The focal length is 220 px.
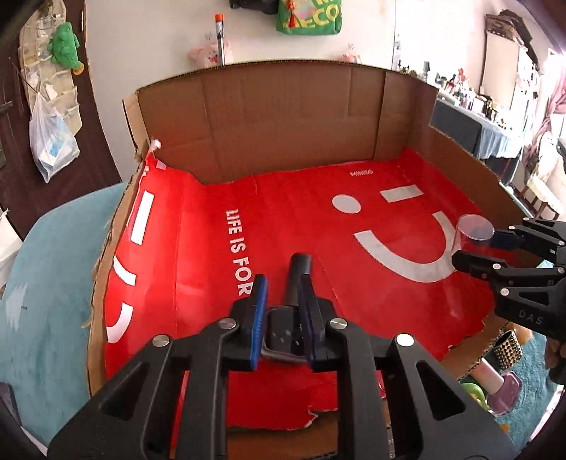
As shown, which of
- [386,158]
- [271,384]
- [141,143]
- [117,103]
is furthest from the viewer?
[117,103]

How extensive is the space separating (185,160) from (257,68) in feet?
0.414

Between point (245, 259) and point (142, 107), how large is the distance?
18.5 centimetres

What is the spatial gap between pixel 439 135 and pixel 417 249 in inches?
6.53

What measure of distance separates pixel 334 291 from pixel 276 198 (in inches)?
4.67

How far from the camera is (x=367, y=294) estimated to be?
150 mm

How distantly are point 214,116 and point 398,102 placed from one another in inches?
9.08

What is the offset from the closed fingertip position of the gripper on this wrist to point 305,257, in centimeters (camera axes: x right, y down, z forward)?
(1.8, -1.2, 2.5)

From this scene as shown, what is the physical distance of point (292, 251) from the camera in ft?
0.591

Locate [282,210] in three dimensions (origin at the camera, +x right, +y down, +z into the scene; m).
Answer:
(0.001, -0.016, 0.217)

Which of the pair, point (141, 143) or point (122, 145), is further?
point (122, 145)

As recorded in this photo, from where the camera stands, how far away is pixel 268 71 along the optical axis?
0.579 ft

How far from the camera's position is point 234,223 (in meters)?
0.205

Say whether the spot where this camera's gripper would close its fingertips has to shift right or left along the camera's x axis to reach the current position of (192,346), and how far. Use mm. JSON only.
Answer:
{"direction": "left", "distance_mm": 32}

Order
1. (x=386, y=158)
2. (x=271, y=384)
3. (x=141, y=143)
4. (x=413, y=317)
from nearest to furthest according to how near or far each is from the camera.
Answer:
(x=271, y=384) < (x=413, y=317) < (x=141, y=143) < (x=386, y=158)

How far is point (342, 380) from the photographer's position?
0.169ft

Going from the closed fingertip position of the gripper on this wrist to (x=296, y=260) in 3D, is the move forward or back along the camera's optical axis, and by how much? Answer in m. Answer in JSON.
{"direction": "forward", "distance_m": 0.024}

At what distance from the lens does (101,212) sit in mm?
231

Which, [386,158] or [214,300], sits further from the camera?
[386,158]

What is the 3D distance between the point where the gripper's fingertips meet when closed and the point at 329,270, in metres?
0.052

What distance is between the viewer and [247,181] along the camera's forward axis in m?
0.251

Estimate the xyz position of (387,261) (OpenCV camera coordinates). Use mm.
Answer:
(91, 30, 170)

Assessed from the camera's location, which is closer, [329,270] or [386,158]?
[329,270]

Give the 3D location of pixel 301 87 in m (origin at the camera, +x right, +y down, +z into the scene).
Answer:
(0.022, -0.146, 0.196)

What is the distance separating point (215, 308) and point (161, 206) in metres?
0.104

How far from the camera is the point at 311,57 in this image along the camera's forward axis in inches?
34.72

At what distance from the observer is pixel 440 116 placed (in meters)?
0.863
